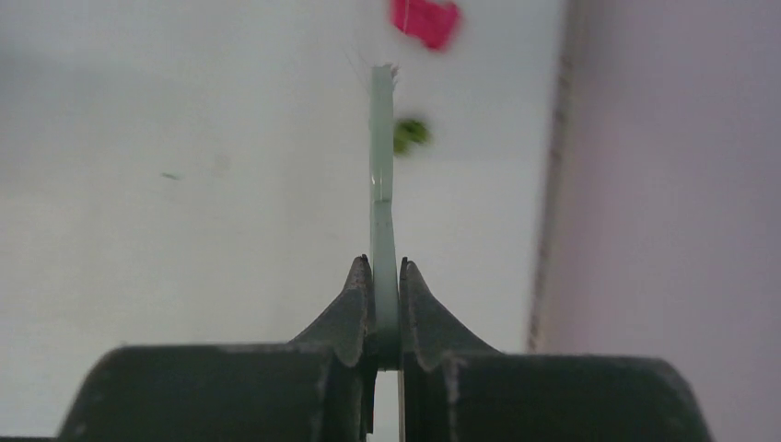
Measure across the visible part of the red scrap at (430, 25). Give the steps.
Physical size ≈ 6.1 cm
Opposite edges: (394, 25), (458, 25)
Size in the image = 458 - 394 = 64 px
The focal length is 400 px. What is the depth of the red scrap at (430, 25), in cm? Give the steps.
Distance = focal length * physical size / size in the image = 400 * 6.1 / 64 = 38.1 cm
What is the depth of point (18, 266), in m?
0.35
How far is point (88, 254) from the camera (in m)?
0.36
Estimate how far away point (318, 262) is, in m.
0.39
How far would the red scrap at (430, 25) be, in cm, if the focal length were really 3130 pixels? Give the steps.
Distance = focal length * physical size / size in the image = 3130 * 6.1 / 64 = 298.3 cm
